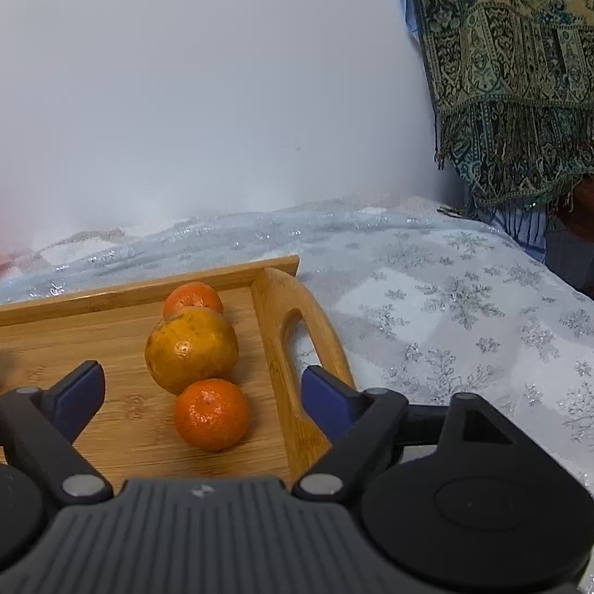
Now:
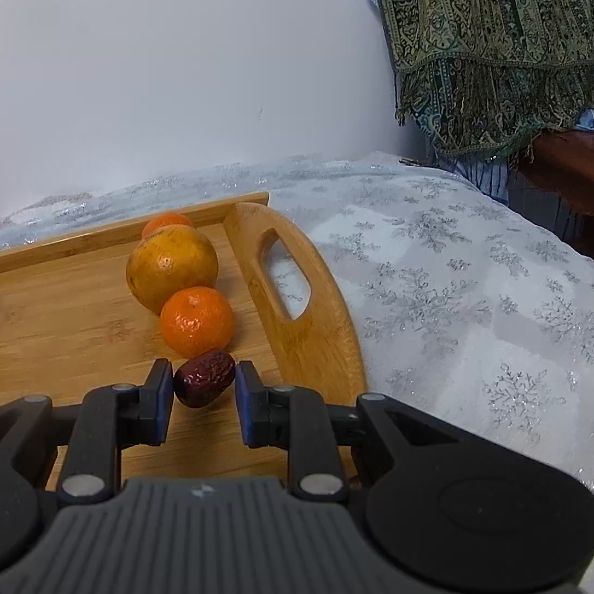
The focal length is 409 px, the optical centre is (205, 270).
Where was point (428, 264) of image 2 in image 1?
[457, 344]
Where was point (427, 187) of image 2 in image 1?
[464, 244]
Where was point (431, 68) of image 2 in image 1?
[473, 112]
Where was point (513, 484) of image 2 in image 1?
on the gripper
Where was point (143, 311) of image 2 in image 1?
[161, 389]
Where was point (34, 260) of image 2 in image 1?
[59, 313]
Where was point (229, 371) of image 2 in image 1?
hidden
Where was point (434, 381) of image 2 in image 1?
hidden
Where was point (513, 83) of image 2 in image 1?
[555, 124]
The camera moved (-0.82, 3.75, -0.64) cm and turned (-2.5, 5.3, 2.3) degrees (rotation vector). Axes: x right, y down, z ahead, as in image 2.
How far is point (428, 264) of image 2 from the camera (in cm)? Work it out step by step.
Match in image 1: (457, 344)
Lens distortion: too large to triangulate
Estimated depth ≈ 25.6 cm
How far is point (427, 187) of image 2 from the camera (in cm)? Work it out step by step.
Match in image 1: (464, 244)
Lens distortion: too large to triangulate
Estimated depth ≈ 39.2 cm
